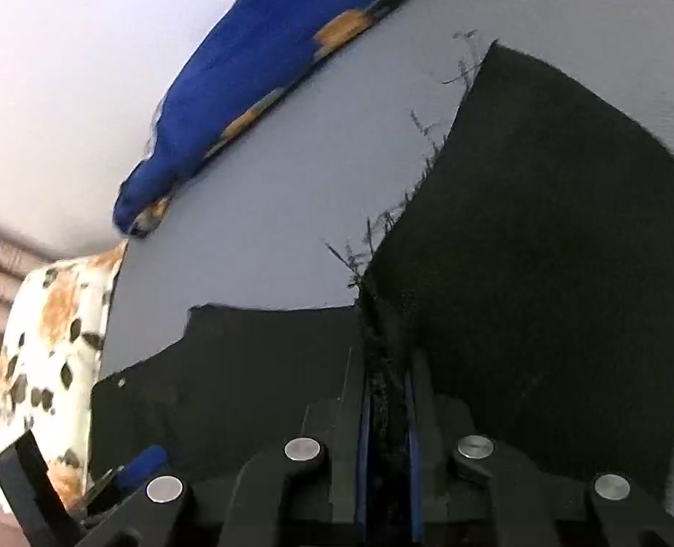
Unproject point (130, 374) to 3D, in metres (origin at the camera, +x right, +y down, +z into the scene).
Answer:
(-0.259, 0.127, 0.509)

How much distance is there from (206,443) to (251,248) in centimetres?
18.6

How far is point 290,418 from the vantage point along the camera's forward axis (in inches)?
11.49

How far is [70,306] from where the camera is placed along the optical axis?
82.9 centimetres

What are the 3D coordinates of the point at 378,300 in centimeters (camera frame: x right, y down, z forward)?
(1.2, 0.8, 13.0)

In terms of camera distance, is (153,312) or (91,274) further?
(91,274)

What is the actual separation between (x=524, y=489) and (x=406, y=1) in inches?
17.32

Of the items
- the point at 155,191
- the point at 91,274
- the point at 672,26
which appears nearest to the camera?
the point at 672,26

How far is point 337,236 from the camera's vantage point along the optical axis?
0.33 metres

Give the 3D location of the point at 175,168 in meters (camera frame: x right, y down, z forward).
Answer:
(-0.240, -0.150, 0.619)

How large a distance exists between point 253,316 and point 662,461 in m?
0.31

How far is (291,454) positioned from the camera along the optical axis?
0.08 meters

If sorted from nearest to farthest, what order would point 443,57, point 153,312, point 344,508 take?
point 344,508
point 443,57
point 153,312

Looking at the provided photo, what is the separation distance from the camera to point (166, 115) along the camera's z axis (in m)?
0.55

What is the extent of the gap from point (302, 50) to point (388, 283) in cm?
38.1

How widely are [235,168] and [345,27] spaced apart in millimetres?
222

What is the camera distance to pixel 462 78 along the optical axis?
28.3 centimetres

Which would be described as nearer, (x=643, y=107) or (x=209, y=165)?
(x=643, y=107)

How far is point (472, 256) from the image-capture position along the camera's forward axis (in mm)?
133

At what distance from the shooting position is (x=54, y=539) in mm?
230

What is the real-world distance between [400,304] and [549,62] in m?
0.20

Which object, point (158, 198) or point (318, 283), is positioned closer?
point (318, 283)

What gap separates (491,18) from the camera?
11.03 inches
